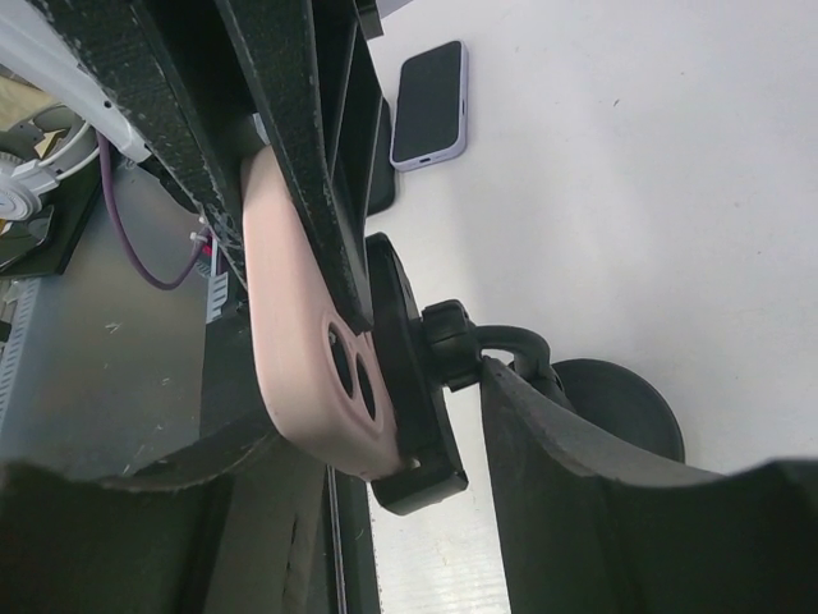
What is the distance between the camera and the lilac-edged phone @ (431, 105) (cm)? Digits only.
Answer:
48.6
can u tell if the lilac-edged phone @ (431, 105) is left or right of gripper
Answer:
right
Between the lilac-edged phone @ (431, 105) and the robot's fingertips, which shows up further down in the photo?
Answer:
the robot's fingertips
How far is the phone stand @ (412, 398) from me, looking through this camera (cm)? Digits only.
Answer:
14.0
